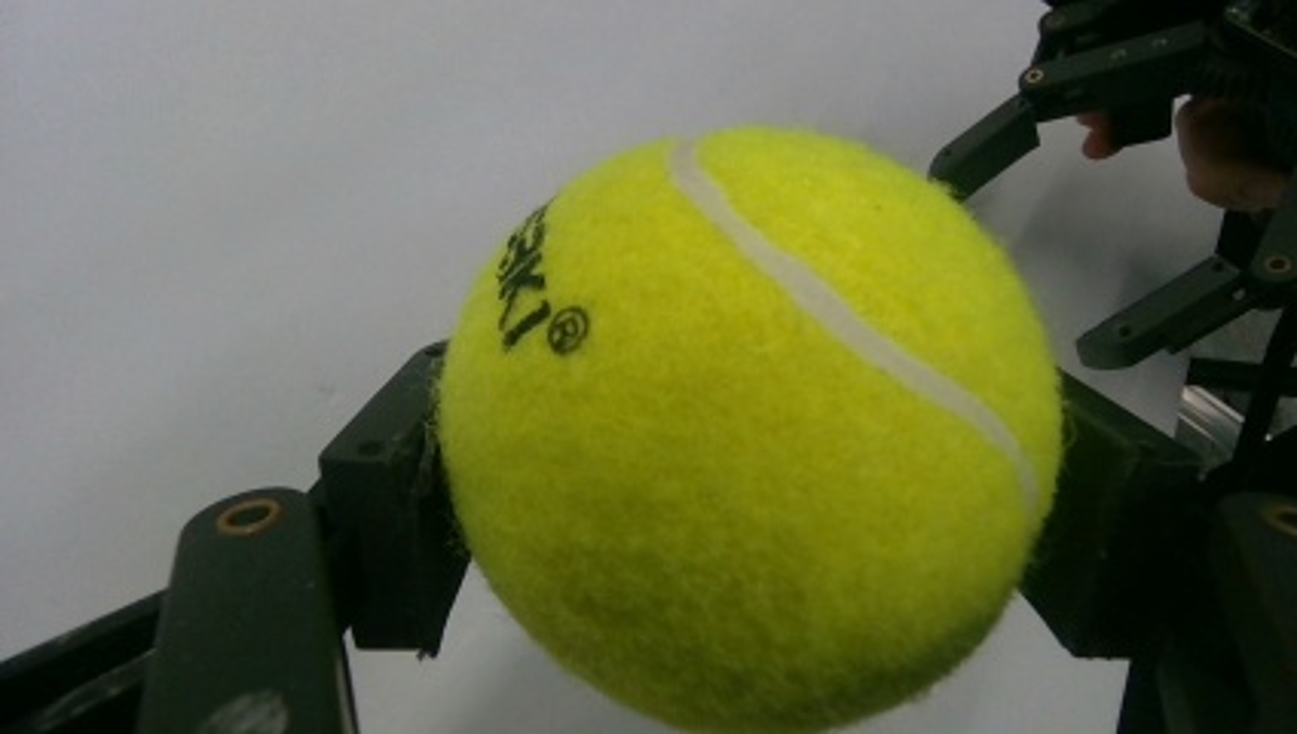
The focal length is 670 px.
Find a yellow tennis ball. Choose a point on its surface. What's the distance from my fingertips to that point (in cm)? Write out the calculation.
Where the fingertips would meet: pixel (708, 379), depth: about 11.2 cm
Yellow tennis ball: pixel (750, 408), depth: about 4.2 cm
Ahead = object depth - fingertip depth = 4.2 - 11.2 = -7.0 cm
Right of the fingertips: about -0.3 cm
Down from the fingertips: about 0.1 cm
Distance = sqrt(ahead^2 + right^2 + down^2) = sqrt((-7.0)^2 + (-0.3)^2 + 0.1^2) = 7.0 cm
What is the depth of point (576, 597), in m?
0.049
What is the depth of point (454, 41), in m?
0.252
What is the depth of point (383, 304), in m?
0.201
